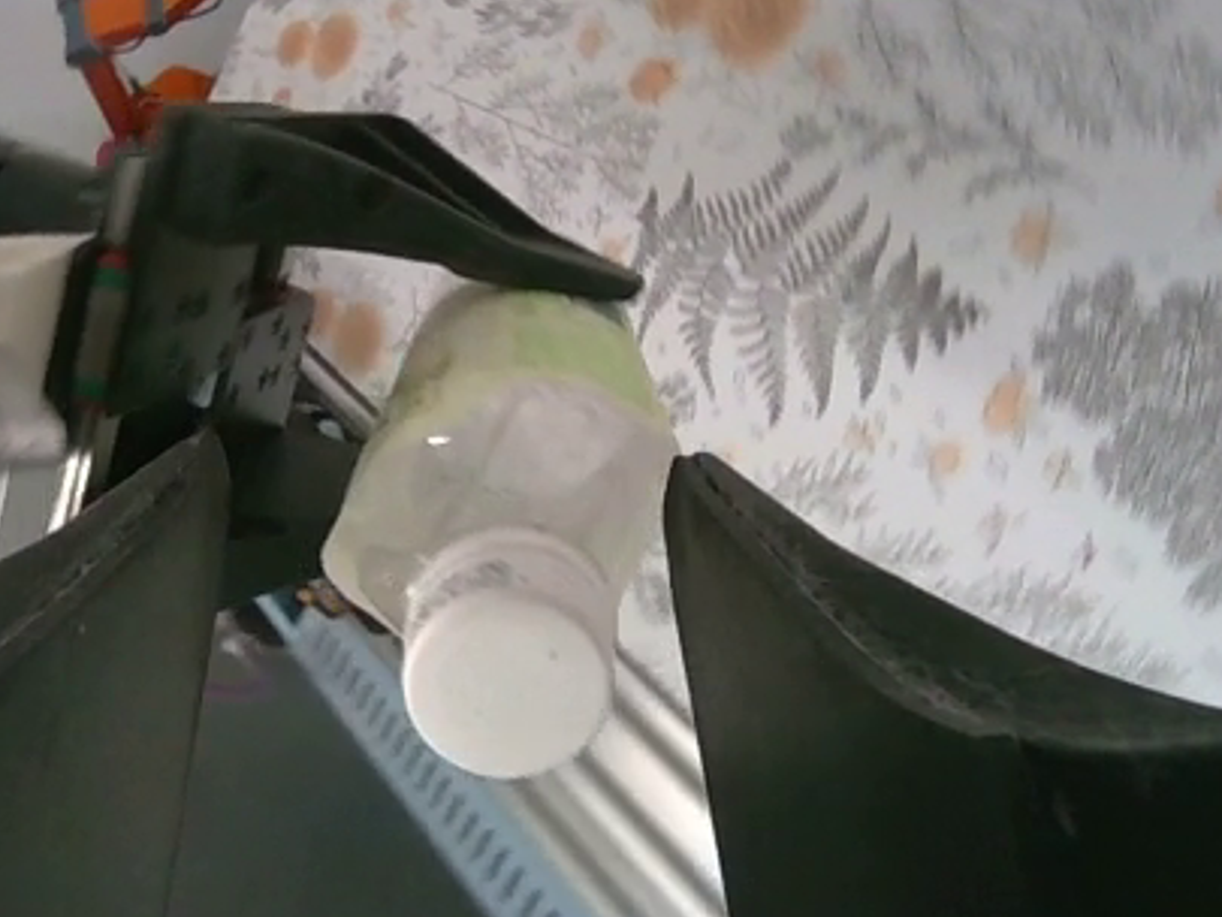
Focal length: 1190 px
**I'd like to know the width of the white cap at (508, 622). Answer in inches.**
1.1

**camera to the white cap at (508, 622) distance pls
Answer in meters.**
0.159

